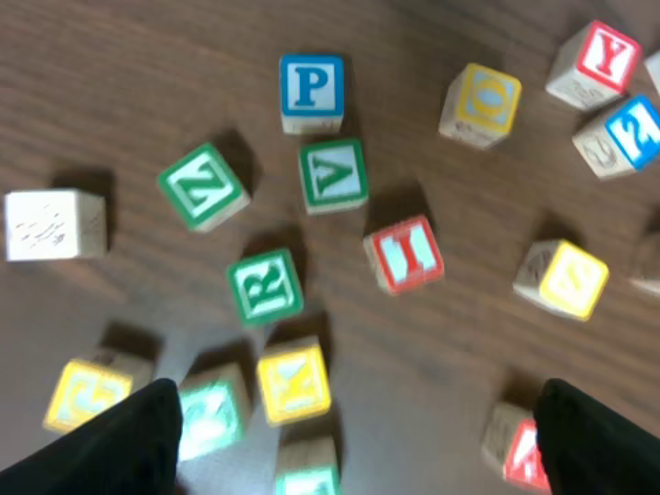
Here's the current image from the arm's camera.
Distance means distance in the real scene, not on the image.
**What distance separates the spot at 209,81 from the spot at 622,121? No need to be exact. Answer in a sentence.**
The direct distance between the spot at 209,81 and the spot at 622,121 works out to 22 cm.

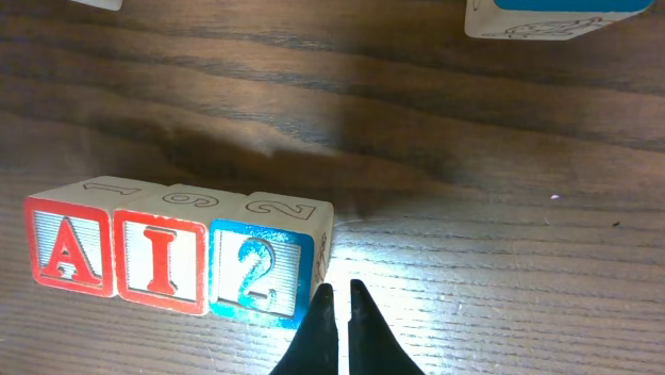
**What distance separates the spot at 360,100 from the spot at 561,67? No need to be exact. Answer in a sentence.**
The direct distance between the spot at 360,100 and the spot at 561,67 works out to 6 cm.

